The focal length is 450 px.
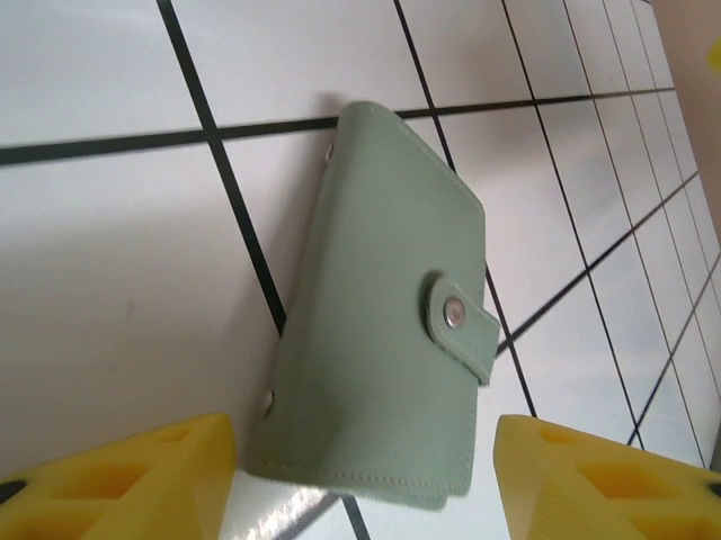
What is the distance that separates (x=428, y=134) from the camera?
17.6cm

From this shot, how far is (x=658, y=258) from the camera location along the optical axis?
350mm

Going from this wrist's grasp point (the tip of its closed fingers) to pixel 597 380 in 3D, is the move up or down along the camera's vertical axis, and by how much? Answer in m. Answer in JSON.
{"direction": "down", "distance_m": 0.024}

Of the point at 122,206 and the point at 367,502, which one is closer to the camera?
the point at 122,206

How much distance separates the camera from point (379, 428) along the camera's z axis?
0.115m

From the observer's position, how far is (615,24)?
0.390 metres

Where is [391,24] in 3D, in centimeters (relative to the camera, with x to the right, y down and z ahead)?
(1.3, -9.7, 17.2)

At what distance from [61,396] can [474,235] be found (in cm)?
13.2

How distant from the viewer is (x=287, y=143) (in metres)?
0.129

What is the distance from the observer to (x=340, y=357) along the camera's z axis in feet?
0.364

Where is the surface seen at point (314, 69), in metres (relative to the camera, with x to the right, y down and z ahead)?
(-0.014, -0.065, 0.141)

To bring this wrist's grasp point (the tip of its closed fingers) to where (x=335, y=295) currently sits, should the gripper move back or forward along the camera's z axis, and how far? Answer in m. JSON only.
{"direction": "forward", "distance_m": 0.019}

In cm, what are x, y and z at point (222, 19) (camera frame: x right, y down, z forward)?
(-3.7, -7.0, 12.2)

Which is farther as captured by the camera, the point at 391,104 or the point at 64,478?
the point at 391,104

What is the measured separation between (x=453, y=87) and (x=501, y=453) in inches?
6.23

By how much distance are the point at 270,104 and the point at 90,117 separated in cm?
4.8

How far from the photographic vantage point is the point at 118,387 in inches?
3.56

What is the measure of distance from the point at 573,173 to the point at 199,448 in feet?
0.863

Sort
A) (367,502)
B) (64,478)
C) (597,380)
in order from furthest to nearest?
(597,380) → (367,502) → (64,478)

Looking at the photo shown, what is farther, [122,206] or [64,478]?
[122,206]

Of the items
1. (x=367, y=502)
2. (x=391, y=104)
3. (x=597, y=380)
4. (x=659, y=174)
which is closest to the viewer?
(x=367, y=502)

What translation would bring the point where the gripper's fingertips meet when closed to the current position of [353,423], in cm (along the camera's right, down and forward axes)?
(-0.3, 0.3, 1.6)

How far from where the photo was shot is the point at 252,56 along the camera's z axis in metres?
0.126

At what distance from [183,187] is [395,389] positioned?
75 millimetres

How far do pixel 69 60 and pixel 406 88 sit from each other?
4.48 inches

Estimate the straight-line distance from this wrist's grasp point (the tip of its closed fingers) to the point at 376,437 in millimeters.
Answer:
22

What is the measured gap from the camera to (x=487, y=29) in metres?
0.225
